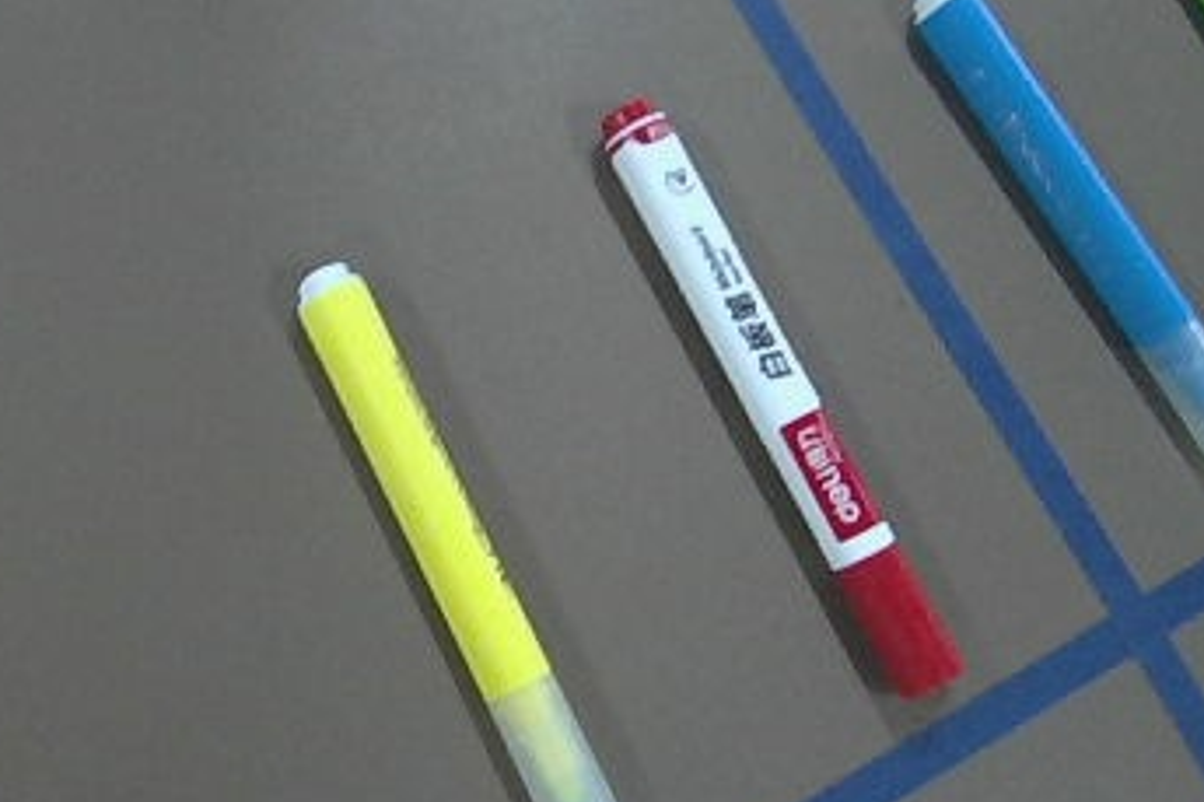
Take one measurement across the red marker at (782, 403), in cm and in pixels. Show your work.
True size: about 14.3 cm
Opposite edges: (626, 110), (934, 687)
Size in the image = sqrt((934 - 626)^2 + (687 - 110)^2) = 654 px
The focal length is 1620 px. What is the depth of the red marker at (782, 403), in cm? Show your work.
Distance = focal length * true size / size in the image = 1620 * 14.3 / 654 = 35.4 cm
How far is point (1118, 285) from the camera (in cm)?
37.7
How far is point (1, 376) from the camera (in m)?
0.347
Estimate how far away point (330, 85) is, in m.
0.373
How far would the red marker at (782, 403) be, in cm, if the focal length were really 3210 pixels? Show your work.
Distance = focal length * true size / size in the image = 3210 * 14.3 / 654 = 70.2 cm
